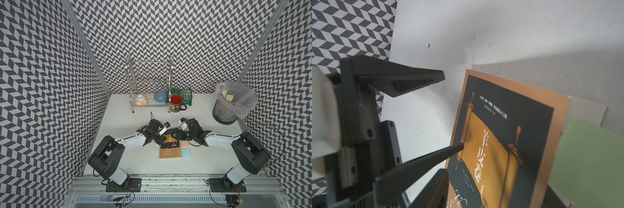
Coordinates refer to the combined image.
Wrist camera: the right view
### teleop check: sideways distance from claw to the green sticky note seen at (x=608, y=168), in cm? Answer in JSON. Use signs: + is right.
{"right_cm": 9.1}

